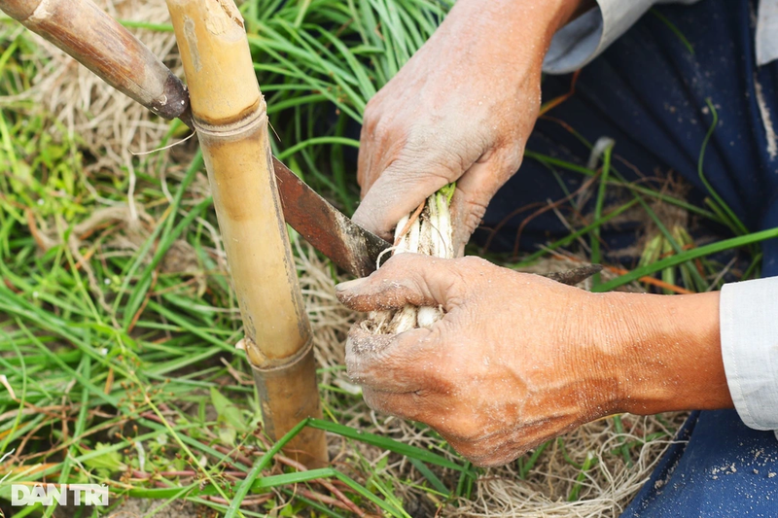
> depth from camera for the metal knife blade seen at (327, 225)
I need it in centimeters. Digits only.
41.0
